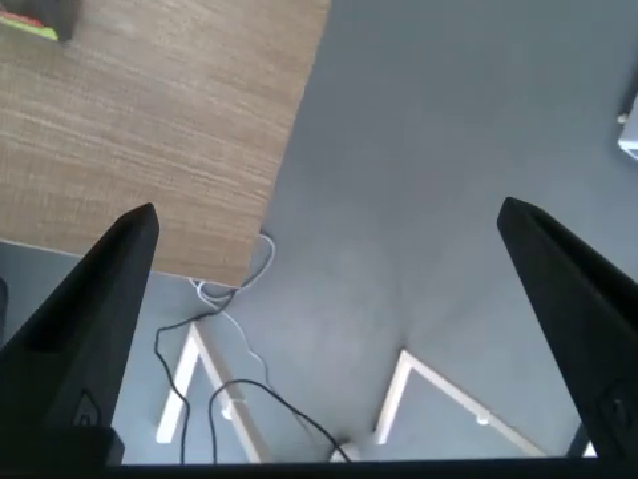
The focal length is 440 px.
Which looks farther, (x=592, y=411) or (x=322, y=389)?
(x=322, y=389)

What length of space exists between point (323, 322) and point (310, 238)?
10.72 inches

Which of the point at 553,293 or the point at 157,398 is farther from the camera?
the point at 157,398

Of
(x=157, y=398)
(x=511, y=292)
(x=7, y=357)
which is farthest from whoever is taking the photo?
(x=511, y=292)

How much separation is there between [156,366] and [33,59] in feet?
3.38

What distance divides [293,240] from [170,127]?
0.94 metres

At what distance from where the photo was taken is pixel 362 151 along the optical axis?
1.27 m

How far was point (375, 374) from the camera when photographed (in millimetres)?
1473

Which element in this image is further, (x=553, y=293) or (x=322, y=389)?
(x=322, y=389)

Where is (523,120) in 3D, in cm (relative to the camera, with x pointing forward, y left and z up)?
(154.3, -70.3, 41.3)

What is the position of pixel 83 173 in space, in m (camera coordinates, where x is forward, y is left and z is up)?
(0.267, 0.150, 0.042)

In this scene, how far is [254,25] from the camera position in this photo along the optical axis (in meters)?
0.30

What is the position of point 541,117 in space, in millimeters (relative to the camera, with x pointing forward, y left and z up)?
(1582, -786, 432)

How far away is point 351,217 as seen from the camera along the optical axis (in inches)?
51.19

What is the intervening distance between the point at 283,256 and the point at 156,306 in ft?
1.21

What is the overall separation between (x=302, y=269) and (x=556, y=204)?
3.521ft

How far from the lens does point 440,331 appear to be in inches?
61.64

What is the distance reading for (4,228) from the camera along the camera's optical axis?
0.25 m

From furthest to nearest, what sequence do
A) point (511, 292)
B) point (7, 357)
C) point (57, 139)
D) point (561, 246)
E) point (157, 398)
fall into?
point (511, 292) → point (157, 398) → point (57, 139) → point (561, 246) → point (7, 357)

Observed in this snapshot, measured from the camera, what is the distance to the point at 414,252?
143.4cm

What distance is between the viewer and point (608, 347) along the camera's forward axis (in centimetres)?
8.5

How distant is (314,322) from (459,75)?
0.89 m

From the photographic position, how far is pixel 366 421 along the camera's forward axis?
1495 mm
